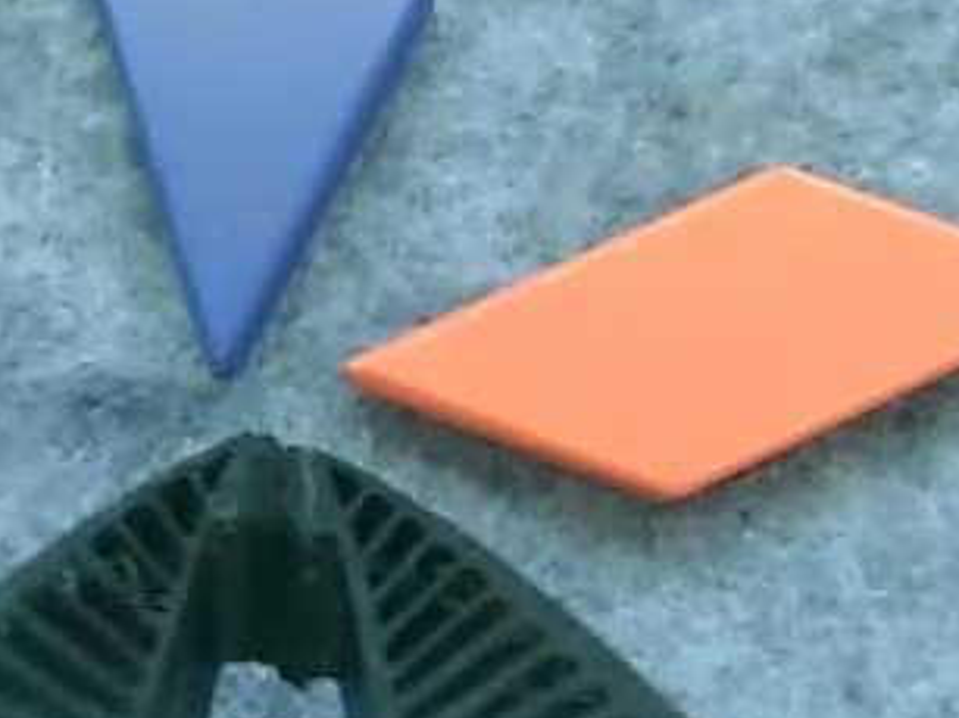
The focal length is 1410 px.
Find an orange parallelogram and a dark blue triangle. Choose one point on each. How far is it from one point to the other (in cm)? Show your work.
Orange parallelogram: at (726, 326), depth: about 13.5 cm
Dark blue triangle: at (245, 57), depth: about 14.3 cm
Offset in the image plane: about 5.4 cm
Depth offset = 14.3 - 13.5 = 0.8 cm
Total distance = sqrt(offset in the image plane^2 + depth offset^2) = sqrt(5.4^2 + 0.8^2) = 5.5 cm
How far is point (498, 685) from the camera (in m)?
0.10
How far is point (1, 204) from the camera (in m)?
0.15
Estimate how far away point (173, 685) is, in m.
0.10
